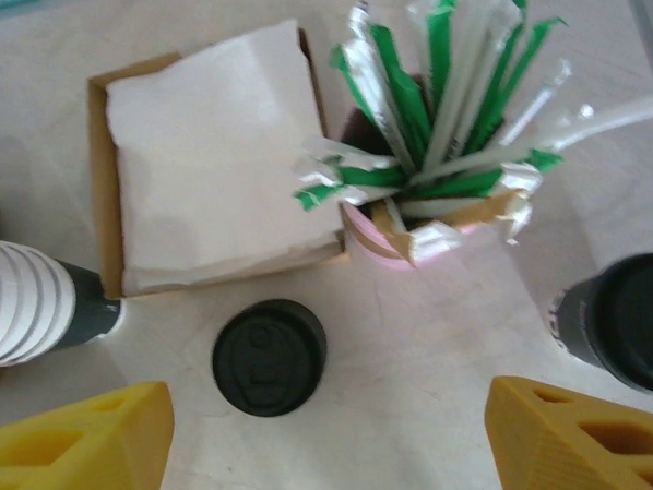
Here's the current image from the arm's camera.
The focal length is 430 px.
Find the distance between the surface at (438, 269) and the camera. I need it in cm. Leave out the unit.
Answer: 39.3
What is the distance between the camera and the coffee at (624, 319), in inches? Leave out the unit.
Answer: 10.1
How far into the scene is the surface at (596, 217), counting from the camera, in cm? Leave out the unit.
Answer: 38.7
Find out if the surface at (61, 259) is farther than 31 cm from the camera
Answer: yes
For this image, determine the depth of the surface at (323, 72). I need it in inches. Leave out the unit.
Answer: 17.2
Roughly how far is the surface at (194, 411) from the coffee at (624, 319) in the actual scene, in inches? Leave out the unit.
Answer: 13.6
